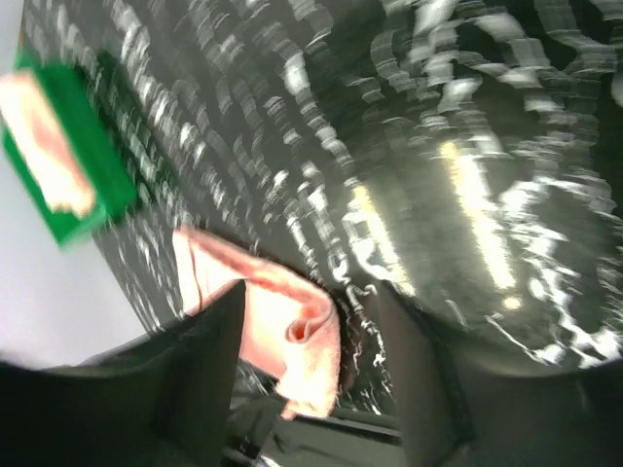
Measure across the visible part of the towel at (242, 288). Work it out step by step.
Real size ≈ 29.2 cm
Opposite edges: (185, 227), (337, 389)
Size in the image = √((337 − 185)² + (389 − 227)²) = 222 px
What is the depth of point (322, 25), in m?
0.279
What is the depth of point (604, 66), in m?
0.191
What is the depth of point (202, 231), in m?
0.514
